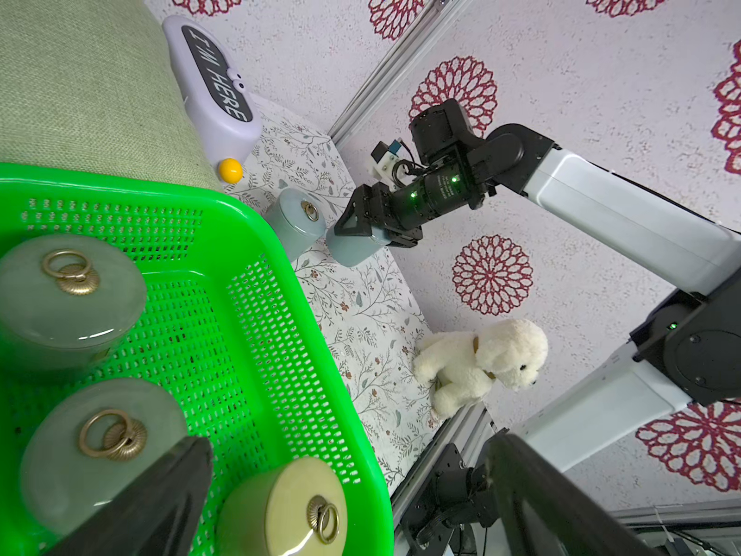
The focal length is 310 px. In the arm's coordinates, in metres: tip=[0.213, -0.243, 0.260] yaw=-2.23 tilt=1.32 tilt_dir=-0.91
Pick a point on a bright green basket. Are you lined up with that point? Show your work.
Bright green basket: at (224, 340)
Going straight down, the gripper lands at: (167, 514)
Error right in the picture: about 0.027 m
Error up in the picture: about 0.160 m
Picture right, in the arm's axes = (cos(yaw), sin(yaw)) = (cos(-2.23), sin(-2.23)) = (-0.612, -0.790)
Picture up, in the arm's axes = (-sin(yaw), cos(yaw)) = (0.790, -0.612)
Move = error right * picture right + error up * picture up = 0.027 * (-0.612, -0.790) + 0.160 * (0.790, -0.612) = (0.110, -0.119) m
New position = tip + move = (0.213, -0.243) + (0.110, -0.119) = (0.323, -0.362) m
Length of the move = sqrt(0.110^2 + (-0.119)^2) = 0.162 m
Lined up (within 0.02 m)? 0.162 >= 0.02, so no
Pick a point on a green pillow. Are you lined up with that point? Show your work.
Green pillow: at (57, 91)
Going straight down, the gripper lands at: (167, 514)
Error right in the picture: about -0.171 m
Error up in the picture: about 0.206 m
Picture right, in the arm's axes = (cos(yaw), sin(yaw)) = (cos(-2.23), sin(-2.23)) = (-0.612, -0.790)
Picture up, in the arm's axes = (-sin(yaw), cos(yaw)) = (0.790, -0.612)
Move = error right * picture right + error up * picture up = -0.171 * (-0.612, -0.790) + 0.206 * (0.790, -0.612) = (0.267, 0.009) m
New position = tip + move = (0.213, -0.243) + (0.267, 0.009) = (0.480, -0.234) m
Length of the move = sqrt(0.267^2 + 0.009^2) = 0.267 m
Lined up (within 0.02 m)? 0.267 >= 0.02, so no
